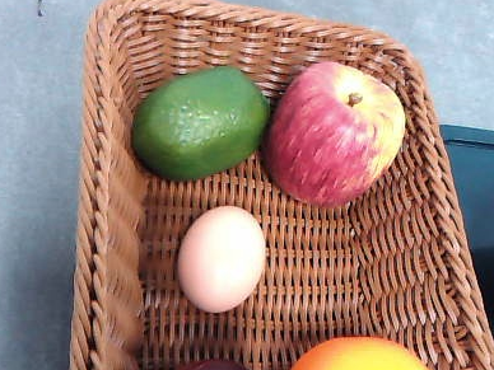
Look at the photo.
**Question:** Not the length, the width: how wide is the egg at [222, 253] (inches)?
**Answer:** 1.7 in

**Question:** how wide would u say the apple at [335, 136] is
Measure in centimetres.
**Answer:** 6.8 cm

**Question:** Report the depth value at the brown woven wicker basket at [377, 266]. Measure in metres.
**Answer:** 0.332 m

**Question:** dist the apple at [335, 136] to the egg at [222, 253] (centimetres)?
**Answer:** 8.3 cm

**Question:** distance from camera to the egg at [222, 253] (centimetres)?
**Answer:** 28.4 cm

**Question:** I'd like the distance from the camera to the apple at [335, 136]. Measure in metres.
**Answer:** 0.293 m

